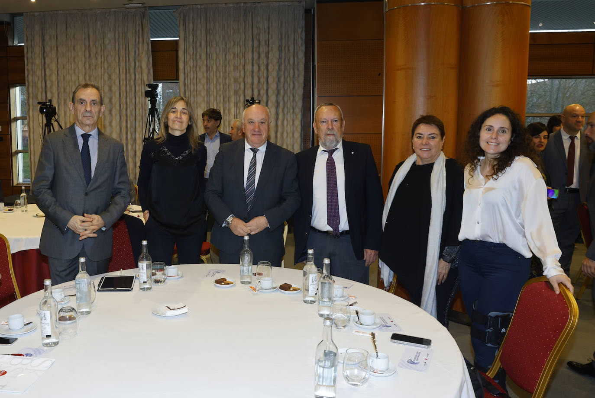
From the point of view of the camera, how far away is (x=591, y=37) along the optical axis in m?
8.27

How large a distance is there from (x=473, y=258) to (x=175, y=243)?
2.07m

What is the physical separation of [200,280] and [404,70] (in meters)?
2.43

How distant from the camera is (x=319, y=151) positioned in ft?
10.6

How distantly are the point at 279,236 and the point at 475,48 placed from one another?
222cm

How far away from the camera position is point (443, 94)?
3648 millimetres

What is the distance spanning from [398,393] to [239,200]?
202 centimetres

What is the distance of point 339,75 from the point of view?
766 centimetres

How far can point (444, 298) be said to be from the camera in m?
3.04

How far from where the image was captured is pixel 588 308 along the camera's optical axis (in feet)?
14.6

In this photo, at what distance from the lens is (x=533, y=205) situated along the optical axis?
2.26 m

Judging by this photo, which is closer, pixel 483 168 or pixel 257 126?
pixel 483 168

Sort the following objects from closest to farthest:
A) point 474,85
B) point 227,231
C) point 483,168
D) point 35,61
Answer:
point 483,168
point 227,231
point 474,85
point 35,61

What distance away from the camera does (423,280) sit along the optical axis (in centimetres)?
295

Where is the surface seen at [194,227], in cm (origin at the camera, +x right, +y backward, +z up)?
(-72, -315, -20)

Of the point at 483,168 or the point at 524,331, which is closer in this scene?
the point at 524,331

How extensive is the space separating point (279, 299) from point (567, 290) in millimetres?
1235

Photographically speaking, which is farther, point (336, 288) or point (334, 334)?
point (336, 288)

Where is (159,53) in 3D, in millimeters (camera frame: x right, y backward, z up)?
(-2752, -8883, 2898)

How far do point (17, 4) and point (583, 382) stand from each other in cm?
1004

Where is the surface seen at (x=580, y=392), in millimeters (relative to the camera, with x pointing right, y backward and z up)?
(1838, -2904, -1260)

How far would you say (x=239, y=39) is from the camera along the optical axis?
847 centimetres

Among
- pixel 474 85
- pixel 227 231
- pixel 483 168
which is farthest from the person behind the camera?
pixel 474 85
